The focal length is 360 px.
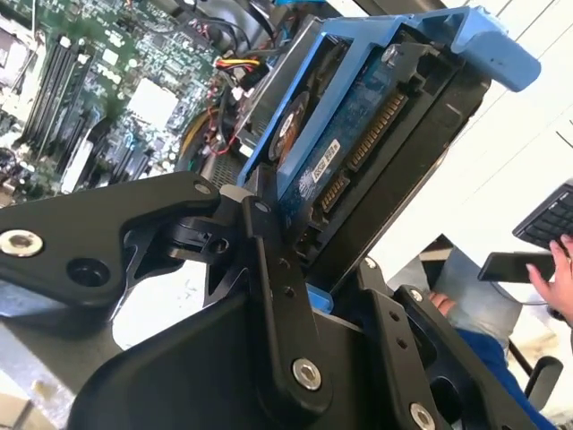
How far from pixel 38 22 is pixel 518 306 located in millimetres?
1177

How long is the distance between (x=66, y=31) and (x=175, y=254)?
397 millimetres

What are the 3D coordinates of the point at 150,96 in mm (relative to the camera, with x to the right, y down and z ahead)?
(-158, -138, 416)

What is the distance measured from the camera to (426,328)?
10.7 cm

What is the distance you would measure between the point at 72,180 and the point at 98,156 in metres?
0.067

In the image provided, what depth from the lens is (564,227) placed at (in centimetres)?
69.9

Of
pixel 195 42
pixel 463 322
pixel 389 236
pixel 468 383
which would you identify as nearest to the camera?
pixel 468 383

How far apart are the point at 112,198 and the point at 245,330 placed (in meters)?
0.045

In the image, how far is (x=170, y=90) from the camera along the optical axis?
0.414m

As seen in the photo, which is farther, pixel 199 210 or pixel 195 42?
pixel 195 42

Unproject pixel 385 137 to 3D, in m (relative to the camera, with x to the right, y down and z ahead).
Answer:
(0.029, -0.022, 0.103)

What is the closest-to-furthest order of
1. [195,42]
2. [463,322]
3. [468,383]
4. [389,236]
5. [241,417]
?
[241,417], [468,383], [195,42], [389,236], [463,322]

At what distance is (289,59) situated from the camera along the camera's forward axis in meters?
0.287

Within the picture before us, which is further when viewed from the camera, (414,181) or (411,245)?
(411,245)

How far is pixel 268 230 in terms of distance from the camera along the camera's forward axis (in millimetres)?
103

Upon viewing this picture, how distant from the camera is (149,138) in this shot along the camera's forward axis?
44.4 centimetres

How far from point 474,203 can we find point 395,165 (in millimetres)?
628

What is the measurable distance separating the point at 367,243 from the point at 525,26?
1.478 feet

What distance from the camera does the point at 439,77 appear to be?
94 millimetres

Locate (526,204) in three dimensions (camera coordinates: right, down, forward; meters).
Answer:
(0.455, -0.016, 0.660)

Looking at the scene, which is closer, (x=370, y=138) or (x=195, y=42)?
(x=370, y=138)

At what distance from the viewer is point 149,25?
37.9 centimetres

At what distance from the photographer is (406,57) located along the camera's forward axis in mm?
100
